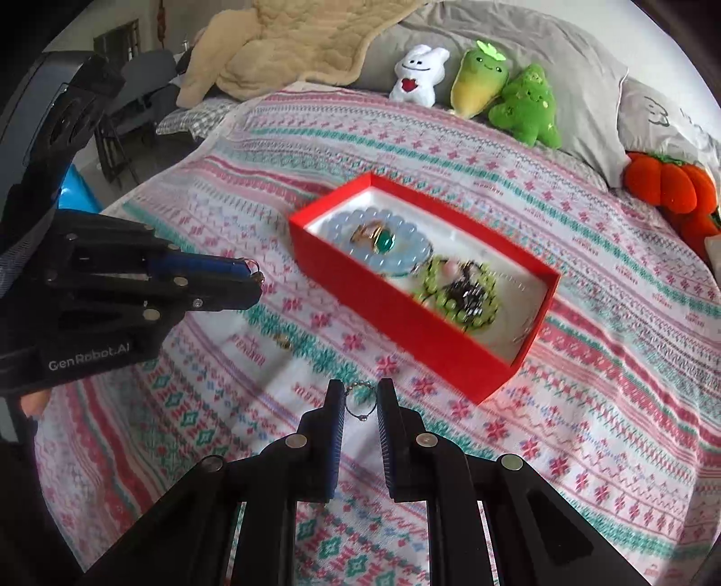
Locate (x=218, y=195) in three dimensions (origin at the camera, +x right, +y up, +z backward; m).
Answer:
(-0.168, 0.143, -0.274)

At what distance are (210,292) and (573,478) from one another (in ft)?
0.808

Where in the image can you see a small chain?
(360, 401)

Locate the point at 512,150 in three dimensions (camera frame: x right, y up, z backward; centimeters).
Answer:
(22.0, 24.2, -30.8)

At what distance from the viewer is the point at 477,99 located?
41.7 cm

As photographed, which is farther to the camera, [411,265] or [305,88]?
[305,88]

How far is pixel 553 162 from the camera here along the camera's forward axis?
0.993ft

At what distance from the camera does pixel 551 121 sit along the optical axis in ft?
1.182

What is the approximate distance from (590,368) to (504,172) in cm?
26.4

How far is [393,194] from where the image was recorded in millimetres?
219

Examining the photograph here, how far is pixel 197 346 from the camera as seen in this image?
18.3 centimetres

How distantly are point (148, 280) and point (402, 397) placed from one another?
151mm

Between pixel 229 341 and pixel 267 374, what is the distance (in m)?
0.043

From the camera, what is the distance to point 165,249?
0.115 meters

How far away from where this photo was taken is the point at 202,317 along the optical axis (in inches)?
7.71

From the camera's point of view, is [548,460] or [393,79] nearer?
[548,460]

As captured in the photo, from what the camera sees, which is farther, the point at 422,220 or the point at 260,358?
the point at 422,220

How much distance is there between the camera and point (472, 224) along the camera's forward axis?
7.29 inches
